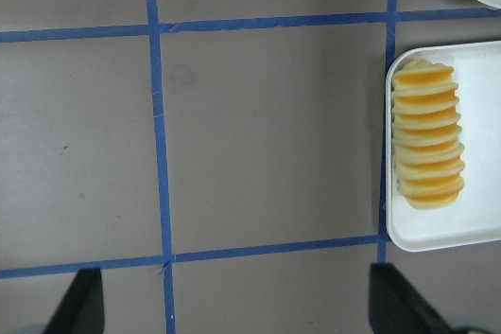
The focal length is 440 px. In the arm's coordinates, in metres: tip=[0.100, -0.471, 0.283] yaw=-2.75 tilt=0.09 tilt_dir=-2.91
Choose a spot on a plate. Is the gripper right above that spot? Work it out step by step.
Plate: at (470, 220)
Spot straight below the gripper: (186, 139)
Gap right in the picture ≈ 0.317 m
Gap up in the picture ≈ -0.108 m
Picture right, in the arm's axes = (cos(yaw), sin(yaw)) = (cos(-2.75), sin(-2.75)) = (-0.924, -0.382)
Picture up, in the arm's axes = (-sin(yaw), cos(yaw)) = (0.382, -0.924)
Move = gap right × picture right + gap up × picture up = 0.317 × (-0.924, -0.382) + (-0.108) × (0.382, -0.924) = (-0.334, -0.021) m
New position = tip + move = (0.100, -0.471) + (-0.334, -0.021) = (-0.234, -0.492) m
Length of the move = √((-0.334)² + (-0.021)²) = 0.335 m
Lined up (within 0.02 m)? 0.335 ≥ 0.02, so no
